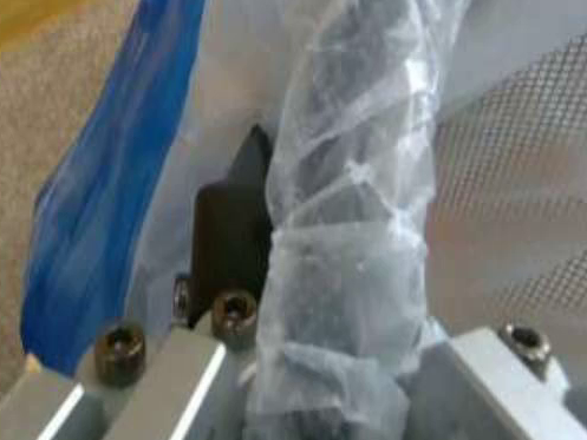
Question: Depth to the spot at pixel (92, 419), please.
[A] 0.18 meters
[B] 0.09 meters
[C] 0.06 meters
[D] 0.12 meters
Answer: [B]

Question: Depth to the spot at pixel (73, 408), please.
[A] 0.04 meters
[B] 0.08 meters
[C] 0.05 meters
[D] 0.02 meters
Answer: [B]

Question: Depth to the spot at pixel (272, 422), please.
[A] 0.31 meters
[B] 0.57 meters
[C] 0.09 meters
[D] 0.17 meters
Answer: [C]

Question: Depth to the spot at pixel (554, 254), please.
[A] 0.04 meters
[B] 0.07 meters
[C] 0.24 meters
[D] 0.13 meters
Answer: [C]

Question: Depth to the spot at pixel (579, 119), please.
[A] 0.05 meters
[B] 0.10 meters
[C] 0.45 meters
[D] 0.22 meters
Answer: [D]

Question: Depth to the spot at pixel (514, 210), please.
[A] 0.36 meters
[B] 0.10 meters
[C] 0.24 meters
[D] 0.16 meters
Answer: [C]

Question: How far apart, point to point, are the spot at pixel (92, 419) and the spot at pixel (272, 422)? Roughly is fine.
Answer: 0.03 meters

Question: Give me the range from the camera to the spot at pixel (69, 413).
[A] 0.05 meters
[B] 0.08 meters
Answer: [B]

